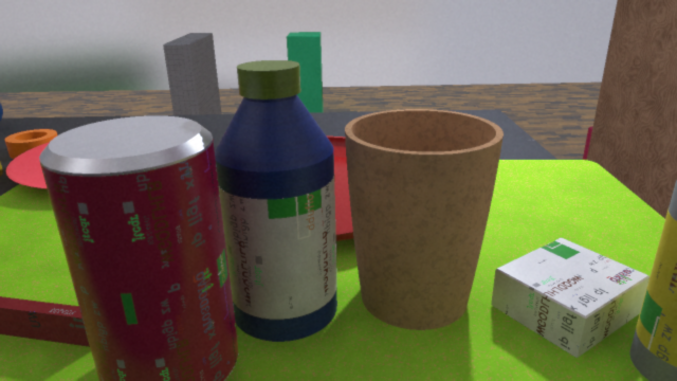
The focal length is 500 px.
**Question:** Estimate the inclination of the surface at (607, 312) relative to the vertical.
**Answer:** approx. 0 deg

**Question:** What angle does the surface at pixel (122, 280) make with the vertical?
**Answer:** approx. 0 deg

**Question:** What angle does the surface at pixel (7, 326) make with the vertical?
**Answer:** approx. 0 deg

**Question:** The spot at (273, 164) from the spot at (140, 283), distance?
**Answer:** approx. 8 cm

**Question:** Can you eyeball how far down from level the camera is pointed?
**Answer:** approx. 24 deg

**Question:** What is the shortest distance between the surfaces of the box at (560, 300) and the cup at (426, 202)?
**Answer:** approx. 1 cm

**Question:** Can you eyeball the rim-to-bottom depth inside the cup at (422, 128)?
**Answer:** approx. 10 cm

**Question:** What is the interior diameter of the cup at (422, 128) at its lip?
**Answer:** approx. 7 cm

